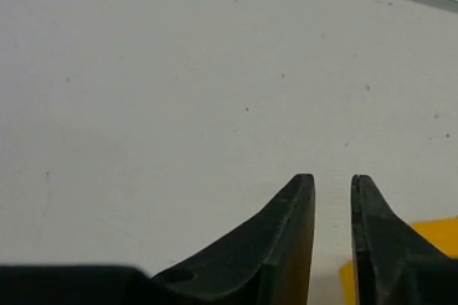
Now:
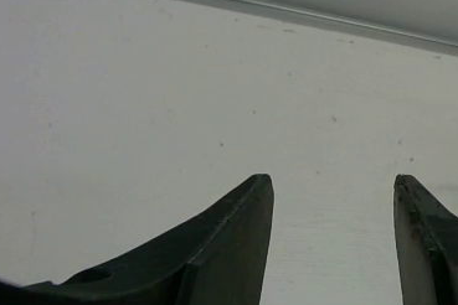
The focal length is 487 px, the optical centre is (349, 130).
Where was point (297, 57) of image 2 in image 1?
[331, 18]
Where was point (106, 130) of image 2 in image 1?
[125, 88]
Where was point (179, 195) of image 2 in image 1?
[199, 162]
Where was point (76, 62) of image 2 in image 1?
[97, 12]
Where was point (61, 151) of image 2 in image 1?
[78, 109]
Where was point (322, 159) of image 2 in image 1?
[352, 130]
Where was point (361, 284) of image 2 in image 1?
hidden
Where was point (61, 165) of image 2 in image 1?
[78, 123]
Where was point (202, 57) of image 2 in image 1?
[230, 13]
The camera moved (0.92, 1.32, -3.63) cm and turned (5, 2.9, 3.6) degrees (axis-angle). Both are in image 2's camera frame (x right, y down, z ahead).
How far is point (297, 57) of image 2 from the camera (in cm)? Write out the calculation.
In image 1: (331, 18)
Lens distortion: small
Corrected for the turn = (331, 18) rotated by (-5, -2.9, -3.6) degrees = (301, 64)
Disparity in y = 64 − 57 = 7 px, too small to triangulate
Depth by eye ≈ 61.9 cm
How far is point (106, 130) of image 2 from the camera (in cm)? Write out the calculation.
In image 1: (125, 88)
Lens distortion: small
Corrected for the turn = (125, 88) rotated by (-5, -2.9, -3.6) degrees = (94, 145)
Disparity in y = 145 − 130 = 15 px
Pixels from centre = 145 − 130 = 15 px
Depth = (focal length × move down − pixels from centre × move ahead) / disparity = (487 × 1.32 − 15 × (-3.63)) / 15 = (642.84 − (-54.45)) / 15 = 697.29 / 15 = 46.5 cm
